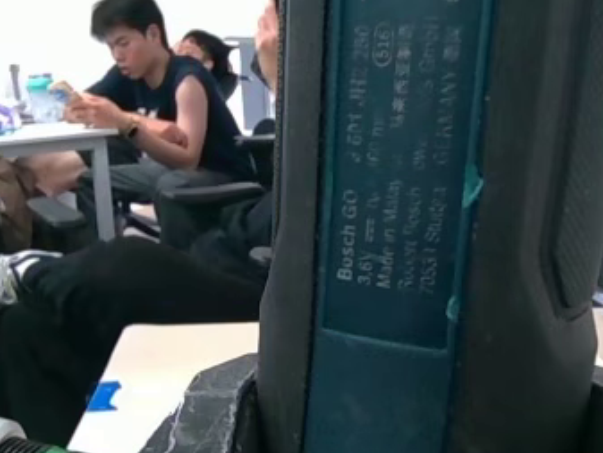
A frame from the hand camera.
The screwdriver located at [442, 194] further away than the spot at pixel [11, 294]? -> nope
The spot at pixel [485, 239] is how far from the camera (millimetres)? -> around 60 millimetres
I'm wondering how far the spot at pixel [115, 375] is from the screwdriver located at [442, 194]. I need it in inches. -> around 20.2 inches
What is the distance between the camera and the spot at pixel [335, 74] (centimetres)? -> around 6.3 centimetres
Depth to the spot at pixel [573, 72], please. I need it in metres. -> around 0.060 metres
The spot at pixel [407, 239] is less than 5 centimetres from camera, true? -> nope
